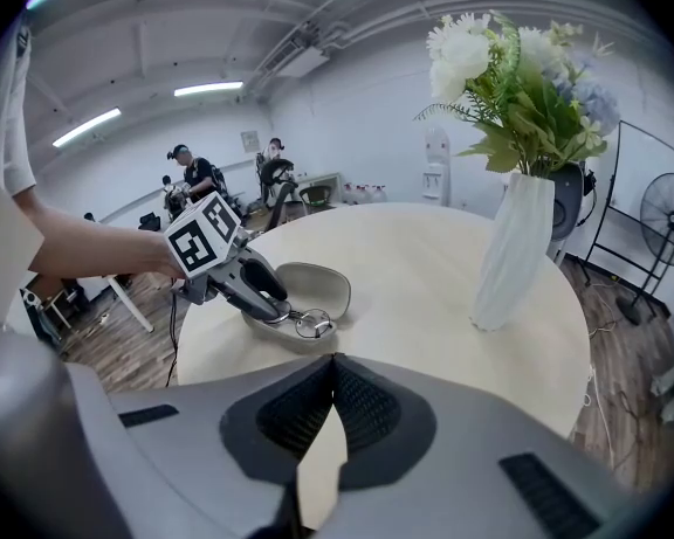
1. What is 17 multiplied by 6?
102
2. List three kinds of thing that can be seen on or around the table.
Flowers, eyeglasses, a fan
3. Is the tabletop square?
No, it's rounded
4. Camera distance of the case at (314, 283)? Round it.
approximately 1 foot
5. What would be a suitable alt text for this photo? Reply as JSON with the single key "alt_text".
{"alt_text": "A hand-held gripper reaches into an open glasses case on a round table beside a white vase of flowers."}
